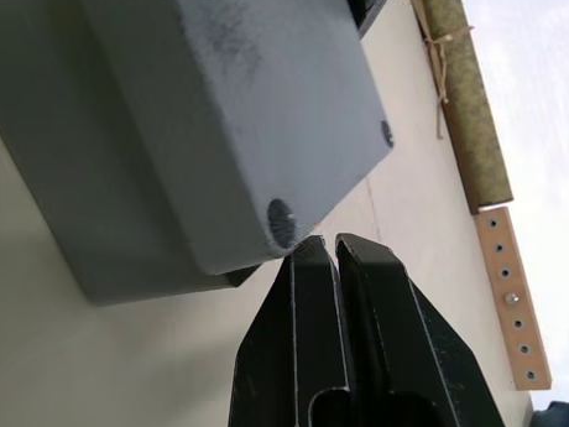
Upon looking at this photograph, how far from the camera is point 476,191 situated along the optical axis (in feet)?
1.846

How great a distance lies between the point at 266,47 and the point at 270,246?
0.034m

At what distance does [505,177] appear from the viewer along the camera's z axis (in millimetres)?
549

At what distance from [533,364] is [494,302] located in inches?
2.98

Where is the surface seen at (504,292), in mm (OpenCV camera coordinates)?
(244, 89, 552)

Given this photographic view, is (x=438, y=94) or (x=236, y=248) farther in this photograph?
(x=438, y=94)

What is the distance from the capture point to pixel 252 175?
7.4 cm

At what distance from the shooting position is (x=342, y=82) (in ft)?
0.374

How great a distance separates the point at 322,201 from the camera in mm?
90

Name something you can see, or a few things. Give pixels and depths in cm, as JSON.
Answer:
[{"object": "box", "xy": [82, 223], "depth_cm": 9.4}]

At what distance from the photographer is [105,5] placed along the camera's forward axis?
0.071 metres

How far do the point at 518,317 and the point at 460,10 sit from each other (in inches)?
13.32

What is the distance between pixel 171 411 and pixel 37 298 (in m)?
0.045

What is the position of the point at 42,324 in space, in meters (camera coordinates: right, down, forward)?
(-0.049, 0.022, 0.095)

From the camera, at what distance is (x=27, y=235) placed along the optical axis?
0.096 metres

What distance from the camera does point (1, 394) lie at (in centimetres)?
8.5

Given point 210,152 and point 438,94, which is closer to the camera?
point 210,152

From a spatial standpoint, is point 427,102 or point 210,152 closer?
point 210,152
